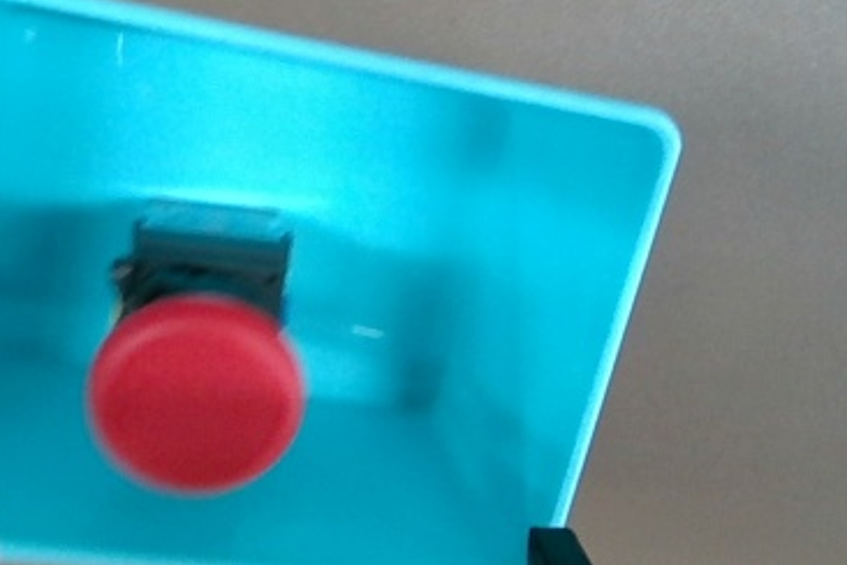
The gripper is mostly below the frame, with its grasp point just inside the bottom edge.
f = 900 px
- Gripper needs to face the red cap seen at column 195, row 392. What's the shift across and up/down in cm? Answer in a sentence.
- To face the red cap seen at column 195, row 392 head-on, the hand should translate 1.3 cm left and 3.0 cm up.
